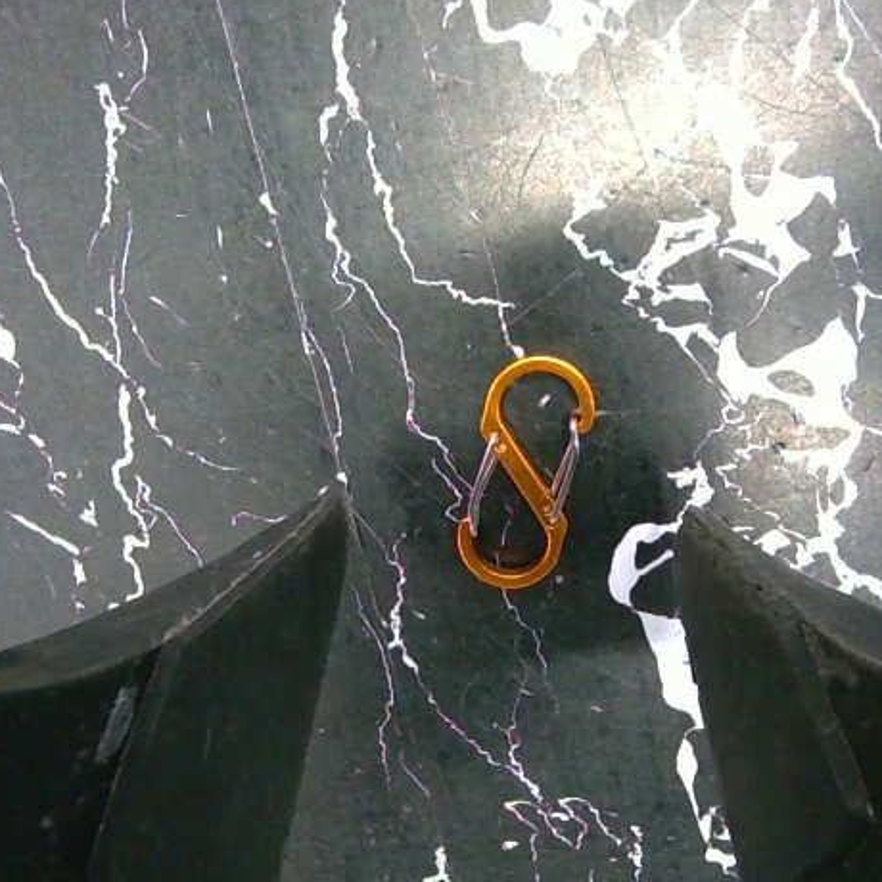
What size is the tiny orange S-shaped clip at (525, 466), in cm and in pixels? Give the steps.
True span ~ 5.1 cm
Edges: (495, 586), (554, 358)
Apparent span = sqrt((554 - 495)**2 + (586 - 358)**2) = 236 px
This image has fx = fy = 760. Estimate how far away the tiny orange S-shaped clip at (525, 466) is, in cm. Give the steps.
Distance = focal length * true span / apparent span = 760 * 5.1 / 236 = 16.4 cm
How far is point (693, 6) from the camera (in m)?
0.137
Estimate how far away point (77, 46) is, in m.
0.147
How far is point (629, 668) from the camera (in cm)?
17.0
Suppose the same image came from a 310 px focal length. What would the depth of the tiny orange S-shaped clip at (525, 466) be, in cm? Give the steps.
Distance = focal length * true span / apparent span = 310 * 5.1 / 236 = 6.7 cm
